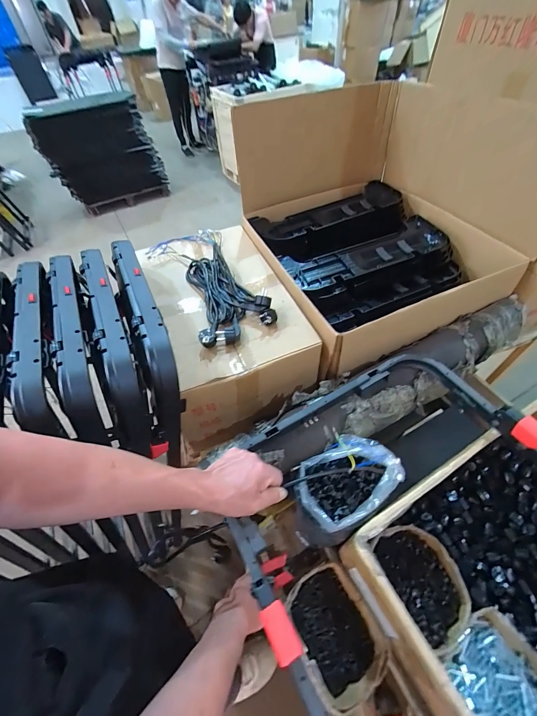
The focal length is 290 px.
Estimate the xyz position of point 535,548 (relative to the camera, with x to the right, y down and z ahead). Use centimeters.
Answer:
(48.4, 34.6, 53.4)

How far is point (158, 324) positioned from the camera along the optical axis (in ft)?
1.72

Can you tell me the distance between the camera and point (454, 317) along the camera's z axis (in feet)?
2.31

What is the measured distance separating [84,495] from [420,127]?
1159 mm

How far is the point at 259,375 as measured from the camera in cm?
59.7

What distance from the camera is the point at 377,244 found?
2.718 ft

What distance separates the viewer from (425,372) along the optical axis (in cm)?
61.2

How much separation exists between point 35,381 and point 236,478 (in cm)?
35.9

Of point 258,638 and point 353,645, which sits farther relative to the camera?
point 258,638

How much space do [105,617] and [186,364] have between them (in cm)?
43.1

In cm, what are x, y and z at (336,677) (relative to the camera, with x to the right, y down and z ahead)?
(11.2, 52.5, 48.5)

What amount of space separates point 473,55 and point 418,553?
1034 mm

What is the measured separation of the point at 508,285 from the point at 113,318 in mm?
855

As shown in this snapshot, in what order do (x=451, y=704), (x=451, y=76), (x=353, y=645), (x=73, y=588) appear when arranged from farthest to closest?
(x=451, y=76), (x=353, y=645), (x=73, y=588), (x=451, y=704)

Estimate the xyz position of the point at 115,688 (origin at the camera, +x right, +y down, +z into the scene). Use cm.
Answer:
(-16.4, 35.4, 31.5)

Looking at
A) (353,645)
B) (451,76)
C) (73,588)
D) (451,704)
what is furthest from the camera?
(451,76)

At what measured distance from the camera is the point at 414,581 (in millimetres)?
514

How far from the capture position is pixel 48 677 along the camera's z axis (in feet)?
0.97

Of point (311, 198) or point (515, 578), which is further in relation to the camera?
point (311, 198)

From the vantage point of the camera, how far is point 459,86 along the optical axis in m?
0.68

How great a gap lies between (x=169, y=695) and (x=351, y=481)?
0.37m

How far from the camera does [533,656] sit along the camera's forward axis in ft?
1.45

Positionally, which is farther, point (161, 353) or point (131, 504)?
point (161, 353)
